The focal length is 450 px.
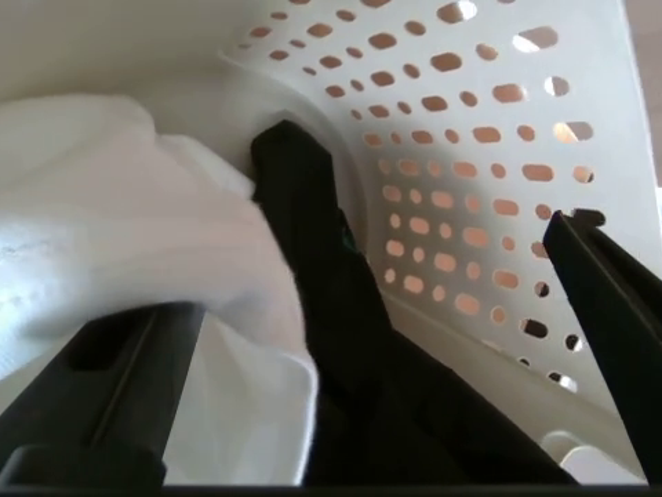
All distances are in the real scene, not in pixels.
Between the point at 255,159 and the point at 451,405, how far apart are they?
10.21 inches

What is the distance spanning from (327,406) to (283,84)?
0.893 ft

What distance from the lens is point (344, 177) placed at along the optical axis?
0.457 meters

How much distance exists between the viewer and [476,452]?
248 mm

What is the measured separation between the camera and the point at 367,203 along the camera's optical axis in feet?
1.548

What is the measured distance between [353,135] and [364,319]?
0.604 feet

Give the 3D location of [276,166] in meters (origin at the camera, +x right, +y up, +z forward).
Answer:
(-0.047, 0.072, 0.394)

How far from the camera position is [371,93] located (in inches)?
14.66

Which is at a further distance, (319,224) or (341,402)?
(319,224)

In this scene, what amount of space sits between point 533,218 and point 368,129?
0.167 metres

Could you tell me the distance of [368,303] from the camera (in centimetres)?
36.5

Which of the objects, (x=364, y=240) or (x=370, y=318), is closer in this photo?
(x=370, y=318)

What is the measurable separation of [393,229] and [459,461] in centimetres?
26.2

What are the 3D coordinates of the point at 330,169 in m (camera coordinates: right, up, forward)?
(0.000, 0.076, 0.430)

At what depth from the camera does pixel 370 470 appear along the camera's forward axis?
24.3 cm

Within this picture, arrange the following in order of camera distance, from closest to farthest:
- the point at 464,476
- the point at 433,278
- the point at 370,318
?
the point at 464,476
the point at 370,318
the point at 433,278

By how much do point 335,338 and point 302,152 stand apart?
0.179 m

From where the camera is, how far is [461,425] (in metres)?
0.264

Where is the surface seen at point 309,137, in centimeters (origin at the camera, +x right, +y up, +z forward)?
(-1.9, 10.5, 42.4)

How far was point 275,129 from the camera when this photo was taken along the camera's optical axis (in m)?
0.407

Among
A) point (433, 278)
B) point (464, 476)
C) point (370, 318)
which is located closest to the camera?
point (464, 476)

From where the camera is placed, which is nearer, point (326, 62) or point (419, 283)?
point (326, 62)

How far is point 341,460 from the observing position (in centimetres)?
24.9
